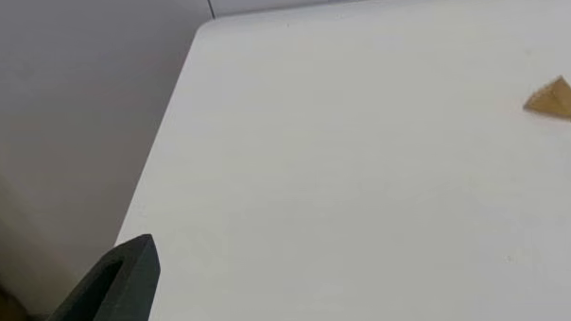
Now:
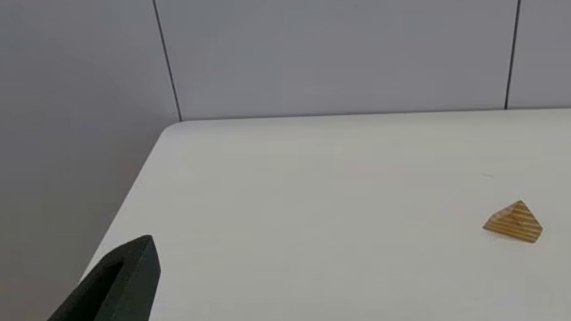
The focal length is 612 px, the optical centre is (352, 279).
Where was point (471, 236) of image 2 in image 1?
[510, 118]
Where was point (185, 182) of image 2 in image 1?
[224, 82]
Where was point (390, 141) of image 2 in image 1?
[426, 23]
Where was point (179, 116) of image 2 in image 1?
[211, 12]
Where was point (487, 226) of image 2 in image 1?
[527, 106]
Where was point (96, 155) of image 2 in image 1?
[135, 60]
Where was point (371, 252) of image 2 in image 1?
[410, 141]
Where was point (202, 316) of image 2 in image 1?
[253, 213]
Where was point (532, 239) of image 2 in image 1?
out of view
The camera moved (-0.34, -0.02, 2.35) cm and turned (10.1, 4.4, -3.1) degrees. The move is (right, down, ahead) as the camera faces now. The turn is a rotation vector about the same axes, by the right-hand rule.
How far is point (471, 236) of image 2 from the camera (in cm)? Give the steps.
Same point in image 1: (510, 118)
Lens distortion: small
With the camera's turn undone = (510, 118) rotated by (-10.1, -4.4, 3.1) degrees = (462, 238)
Shift in x = 462 - 471 = -9 px, too small to triangulate
Depth: about 53.8 cm
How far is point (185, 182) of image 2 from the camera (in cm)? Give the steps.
Same point in image 1: (224, 82)
Lens distortion: small
With the camera's turn undone = (224, 82) rotated by (-10.1, -4.4, 3.1) degrees = (188, 186)
Shift in y = 186 - 182 = 4 px, too small to triangulate
Depth: about 61.9 cm
